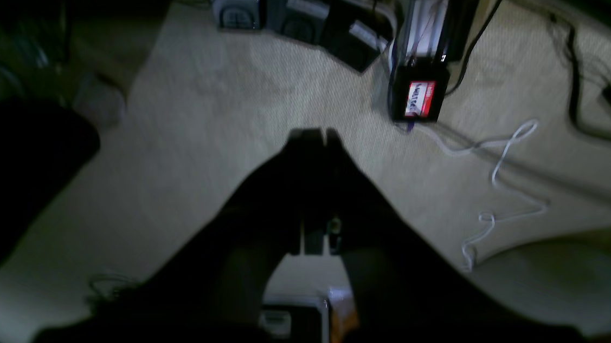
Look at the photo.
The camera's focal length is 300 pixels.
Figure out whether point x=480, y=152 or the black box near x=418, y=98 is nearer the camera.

Going with the black box near x=418, y=98.

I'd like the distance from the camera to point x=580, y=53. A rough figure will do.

It's roughly 0.60 meters from the lens.

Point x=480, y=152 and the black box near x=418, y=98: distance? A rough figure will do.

I'd say 0.31 meters.

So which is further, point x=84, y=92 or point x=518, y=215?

point x=518, y=215

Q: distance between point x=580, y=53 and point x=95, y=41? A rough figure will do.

My estimate is 1.03 meters.

